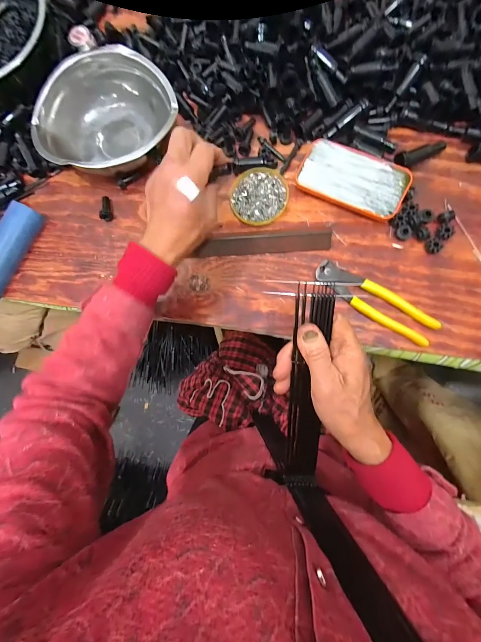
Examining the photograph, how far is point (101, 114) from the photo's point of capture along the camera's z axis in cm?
46.8

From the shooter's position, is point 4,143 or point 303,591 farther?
point 4,143

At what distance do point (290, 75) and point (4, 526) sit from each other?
1.834ft

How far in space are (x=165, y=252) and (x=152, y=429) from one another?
1032 mm

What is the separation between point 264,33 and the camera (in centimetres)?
41.5

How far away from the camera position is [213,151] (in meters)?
0.311

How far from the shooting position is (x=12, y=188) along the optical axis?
0.466 m

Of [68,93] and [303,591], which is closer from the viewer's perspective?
[303,591]

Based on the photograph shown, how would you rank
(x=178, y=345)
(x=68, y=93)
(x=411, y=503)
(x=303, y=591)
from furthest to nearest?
1. (x=178, y=345)
2. (x=68, y=93)
3. (x=411, y=503)
4. (x=303, y=591)

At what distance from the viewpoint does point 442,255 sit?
0.373 meters

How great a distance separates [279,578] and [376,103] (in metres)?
0.548

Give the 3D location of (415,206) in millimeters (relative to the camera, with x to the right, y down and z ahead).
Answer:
(238, -155, 381)

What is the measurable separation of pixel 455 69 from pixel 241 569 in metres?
0.596

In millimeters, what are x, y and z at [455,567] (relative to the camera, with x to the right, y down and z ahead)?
(189, 217, 247)

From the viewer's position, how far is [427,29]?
38.9cm

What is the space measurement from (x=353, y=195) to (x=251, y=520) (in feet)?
1.285

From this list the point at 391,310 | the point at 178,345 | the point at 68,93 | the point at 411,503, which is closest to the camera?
the point at 411,503

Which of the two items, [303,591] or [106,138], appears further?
[106,138]

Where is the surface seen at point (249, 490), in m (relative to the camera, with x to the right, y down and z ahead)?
(0.010, 0.178, 0.295)

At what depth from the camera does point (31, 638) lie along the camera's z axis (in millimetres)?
131

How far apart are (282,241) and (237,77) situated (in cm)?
25.4

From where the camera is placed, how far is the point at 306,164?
39.8 centimetres

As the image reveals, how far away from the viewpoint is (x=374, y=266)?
0.386 meters
